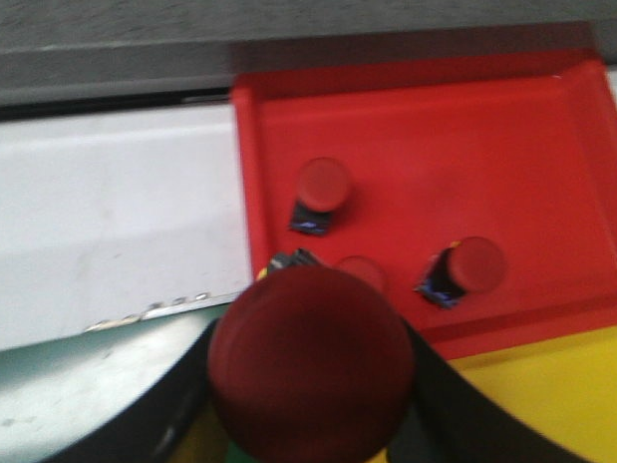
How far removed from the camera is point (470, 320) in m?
0.390

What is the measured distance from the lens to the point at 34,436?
0.274m

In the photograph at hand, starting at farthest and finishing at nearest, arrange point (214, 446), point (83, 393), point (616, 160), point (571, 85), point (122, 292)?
point (571, 85), point (616, 160), point (122, 292), point (83, 393), point (214, 446)

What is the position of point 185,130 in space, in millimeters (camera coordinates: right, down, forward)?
(-102, -84, 405)

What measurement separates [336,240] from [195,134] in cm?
14.6

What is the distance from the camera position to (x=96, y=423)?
28.0 cm

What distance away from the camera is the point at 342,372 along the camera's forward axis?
0.080 m

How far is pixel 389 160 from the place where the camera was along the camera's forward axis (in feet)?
1.380

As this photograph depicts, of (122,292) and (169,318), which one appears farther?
(122,292)

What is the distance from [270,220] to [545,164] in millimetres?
250

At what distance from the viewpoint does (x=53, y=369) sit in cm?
28.3

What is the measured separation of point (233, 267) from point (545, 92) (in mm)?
330

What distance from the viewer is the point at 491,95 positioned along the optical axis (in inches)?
17.77

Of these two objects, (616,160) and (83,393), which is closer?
(83,393)

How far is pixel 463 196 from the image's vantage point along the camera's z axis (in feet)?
1.379

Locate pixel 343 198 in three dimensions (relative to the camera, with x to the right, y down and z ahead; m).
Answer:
(0.023, -0.022, 0.327)

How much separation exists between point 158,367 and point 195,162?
0.572ft

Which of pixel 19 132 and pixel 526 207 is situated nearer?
pixel 19 132

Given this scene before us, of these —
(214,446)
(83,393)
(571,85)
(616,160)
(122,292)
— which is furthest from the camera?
(571,85)

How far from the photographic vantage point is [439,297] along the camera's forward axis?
0.367m

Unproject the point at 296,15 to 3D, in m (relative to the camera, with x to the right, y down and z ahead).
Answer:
(-0.008, -0.150, 0.339)

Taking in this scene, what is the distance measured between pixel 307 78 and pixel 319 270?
1.096 ft

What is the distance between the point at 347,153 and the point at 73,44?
0.218m
